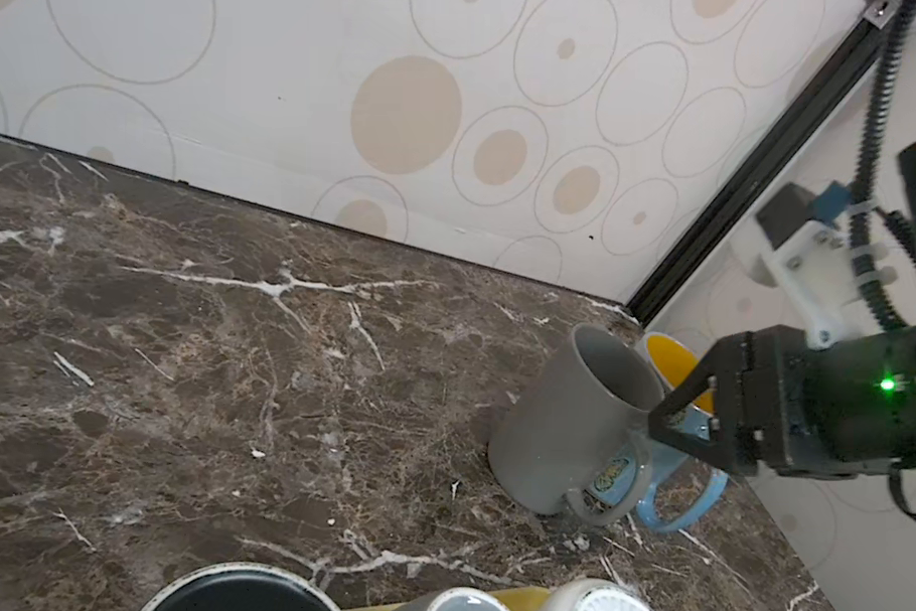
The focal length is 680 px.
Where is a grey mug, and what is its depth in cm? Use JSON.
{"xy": [576, 415], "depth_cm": 44.8}
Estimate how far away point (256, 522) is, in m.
0.365
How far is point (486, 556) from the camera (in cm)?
44.4
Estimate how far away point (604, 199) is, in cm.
77.2
